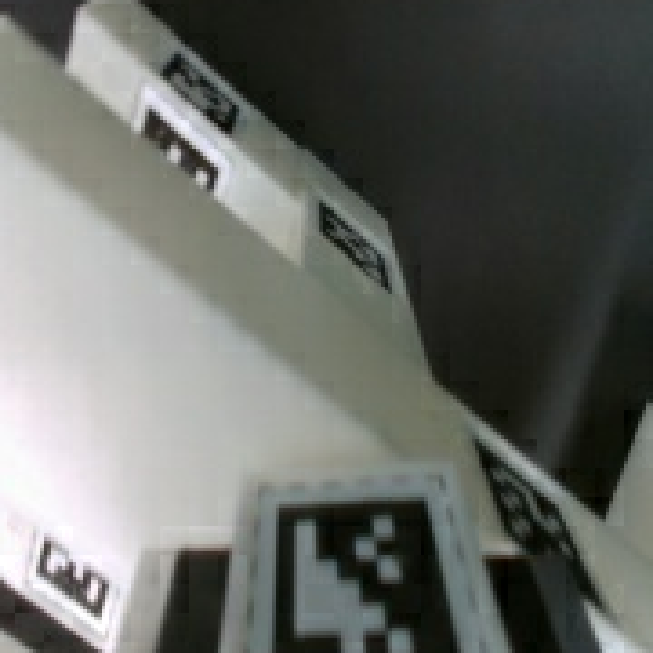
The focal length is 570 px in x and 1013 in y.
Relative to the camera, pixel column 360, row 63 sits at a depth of 172 mm.
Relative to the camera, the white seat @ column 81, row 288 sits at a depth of 81 mm.
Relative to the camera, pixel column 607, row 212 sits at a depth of 185 mm.
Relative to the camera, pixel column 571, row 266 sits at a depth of 188 mm.
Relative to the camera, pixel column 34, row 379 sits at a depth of 83 mm.
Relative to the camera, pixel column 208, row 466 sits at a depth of 87 mm.
